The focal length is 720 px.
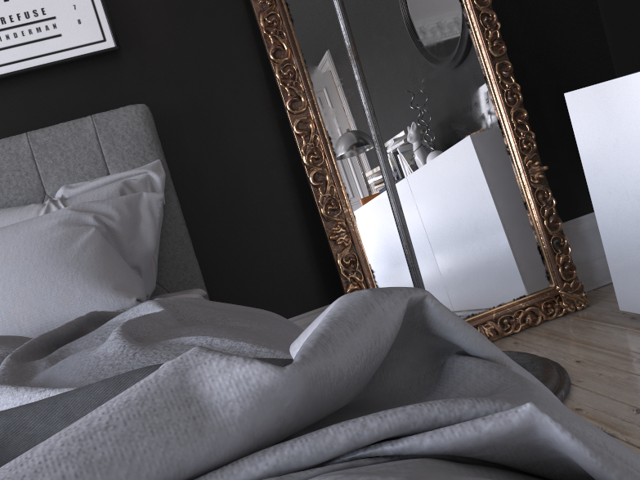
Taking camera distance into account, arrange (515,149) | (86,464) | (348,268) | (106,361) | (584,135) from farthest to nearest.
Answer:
(515,149)
(348,268)
(584,135)
(106,361)
(86,464)

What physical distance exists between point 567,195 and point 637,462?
2.81 metres

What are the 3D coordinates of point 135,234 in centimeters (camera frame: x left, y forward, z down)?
(58, 228, -2)

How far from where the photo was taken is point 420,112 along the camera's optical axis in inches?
116

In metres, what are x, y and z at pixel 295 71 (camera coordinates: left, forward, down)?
(0.10, 2.83, -0.66)

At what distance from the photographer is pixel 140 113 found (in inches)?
104

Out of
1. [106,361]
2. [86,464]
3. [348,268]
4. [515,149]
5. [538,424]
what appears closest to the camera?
[86,464]

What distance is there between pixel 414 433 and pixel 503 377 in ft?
0.45

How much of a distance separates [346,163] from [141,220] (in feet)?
2.96

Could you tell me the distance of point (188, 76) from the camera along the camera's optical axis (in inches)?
111

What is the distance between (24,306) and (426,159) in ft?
5.46

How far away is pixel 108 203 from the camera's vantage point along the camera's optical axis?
2.25m

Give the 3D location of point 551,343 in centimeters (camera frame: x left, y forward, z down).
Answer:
(-87, 274, 39)

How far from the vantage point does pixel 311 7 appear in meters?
2.86

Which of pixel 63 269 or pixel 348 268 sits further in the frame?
pixel 348 268

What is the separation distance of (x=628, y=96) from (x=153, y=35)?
1724mm

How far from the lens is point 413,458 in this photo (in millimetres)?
592

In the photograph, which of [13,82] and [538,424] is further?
[13,82]

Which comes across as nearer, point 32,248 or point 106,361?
point 106,361

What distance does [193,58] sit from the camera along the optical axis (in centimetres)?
283

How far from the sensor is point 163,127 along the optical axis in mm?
2803

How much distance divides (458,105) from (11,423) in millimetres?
2494

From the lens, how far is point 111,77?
2749mm
